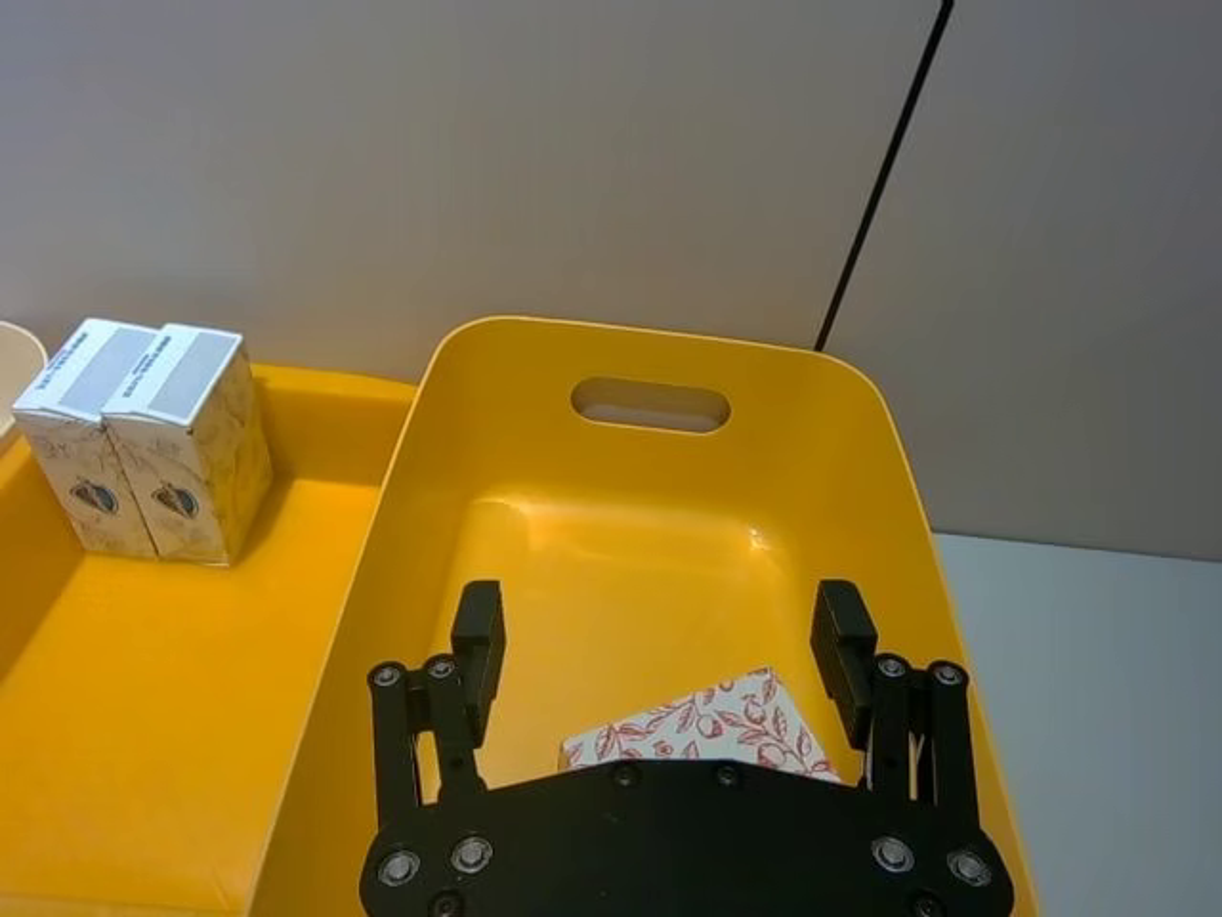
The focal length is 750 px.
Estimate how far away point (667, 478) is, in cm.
41.1
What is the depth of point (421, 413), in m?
0.31
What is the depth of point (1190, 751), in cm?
37.0
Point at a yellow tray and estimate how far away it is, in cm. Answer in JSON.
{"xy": [659, 558], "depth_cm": 40.7}
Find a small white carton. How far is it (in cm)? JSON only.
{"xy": [58, 411], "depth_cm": 29.5}
